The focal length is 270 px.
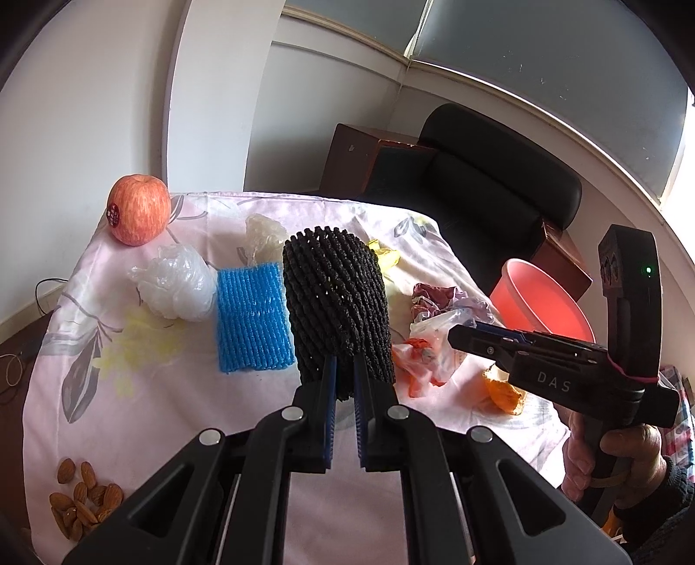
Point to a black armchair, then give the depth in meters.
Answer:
(478, 191), 0.971 meters

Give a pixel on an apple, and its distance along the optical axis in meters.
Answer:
[137,208], 0.202 meters

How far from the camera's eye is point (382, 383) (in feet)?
0.320

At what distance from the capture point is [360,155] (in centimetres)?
77.0

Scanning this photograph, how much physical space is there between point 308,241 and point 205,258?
0.506 ft

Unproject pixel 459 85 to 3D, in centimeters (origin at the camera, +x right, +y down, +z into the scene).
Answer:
(59.2, -109.1, 98.0)

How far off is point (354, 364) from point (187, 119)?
77.7cm

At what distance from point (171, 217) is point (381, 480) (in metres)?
0.361

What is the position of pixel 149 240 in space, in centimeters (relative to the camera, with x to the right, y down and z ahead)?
(-22.0, -6.1, 23.6)

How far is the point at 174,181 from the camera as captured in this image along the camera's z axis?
62.0 cm

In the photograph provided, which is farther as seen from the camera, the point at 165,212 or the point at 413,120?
the point at 413,120

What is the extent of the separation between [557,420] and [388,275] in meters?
0.275

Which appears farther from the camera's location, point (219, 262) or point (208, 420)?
point (219, 262)

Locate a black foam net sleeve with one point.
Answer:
[336, 304]

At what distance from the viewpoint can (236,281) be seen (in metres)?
0.212

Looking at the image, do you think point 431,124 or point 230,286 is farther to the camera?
point 431,124

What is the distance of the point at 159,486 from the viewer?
0.137 feet

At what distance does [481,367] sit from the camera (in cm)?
25.2

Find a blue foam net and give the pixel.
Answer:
(252, 320)

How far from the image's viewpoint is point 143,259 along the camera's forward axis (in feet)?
0.731

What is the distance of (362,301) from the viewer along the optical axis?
144mm
